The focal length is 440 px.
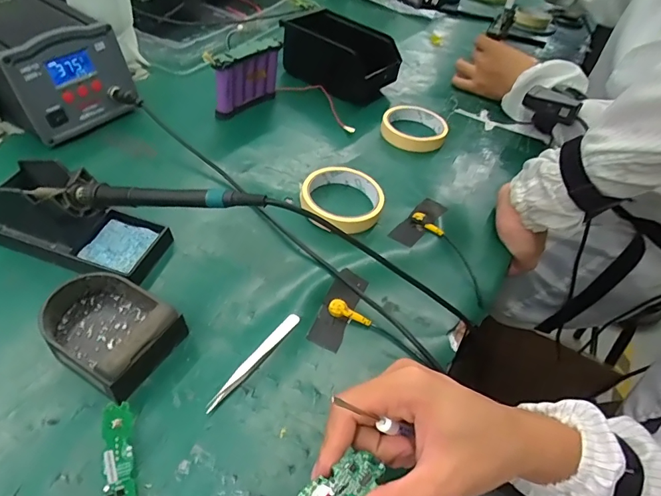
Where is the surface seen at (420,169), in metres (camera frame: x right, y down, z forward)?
(0.116, -0.101, 0.579)

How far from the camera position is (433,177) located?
56.8 cm

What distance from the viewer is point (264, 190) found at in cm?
50.2

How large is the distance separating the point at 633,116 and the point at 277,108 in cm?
44.1

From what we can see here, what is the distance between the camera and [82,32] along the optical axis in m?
0.492

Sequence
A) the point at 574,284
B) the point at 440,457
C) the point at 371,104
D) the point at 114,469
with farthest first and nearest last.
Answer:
the point at 574,284 → the point at 371,104 → the point at 114,469 → the point at 440,457

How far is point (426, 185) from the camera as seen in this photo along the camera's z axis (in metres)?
0.549

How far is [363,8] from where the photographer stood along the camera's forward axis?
3.269 feet

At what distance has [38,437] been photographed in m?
0.307

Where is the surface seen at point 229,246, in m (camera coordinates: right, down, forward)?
(-0.102, -0.002, 0.444)

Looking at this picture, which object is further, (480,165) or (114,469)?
(480,165)

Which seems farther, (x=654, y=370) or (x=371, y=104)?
(x=371, y=104)

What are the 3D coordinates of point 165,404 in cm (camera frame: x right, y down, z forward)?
(-12.5, 11.9, 33.4)

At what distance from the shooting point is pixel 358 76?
65.0 cm

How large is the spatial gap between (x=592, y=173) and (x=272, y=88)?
428 mm

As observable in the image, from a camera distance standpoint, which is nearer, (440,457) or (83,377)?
(440,457)

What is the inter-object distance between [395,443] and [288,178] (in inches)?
13.39

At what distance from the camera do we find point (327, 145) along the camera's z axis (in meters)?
0.568

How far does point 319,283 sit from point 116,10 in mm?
477

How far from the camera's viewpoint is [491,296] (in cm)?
44.9

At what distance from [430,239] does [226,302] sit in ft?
0.738

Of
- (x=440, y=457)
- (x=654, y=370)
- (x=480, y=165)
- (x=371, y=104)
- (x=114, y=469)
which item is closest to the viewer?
(x=440, y=457)

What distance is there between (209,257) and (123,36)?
1.303ft
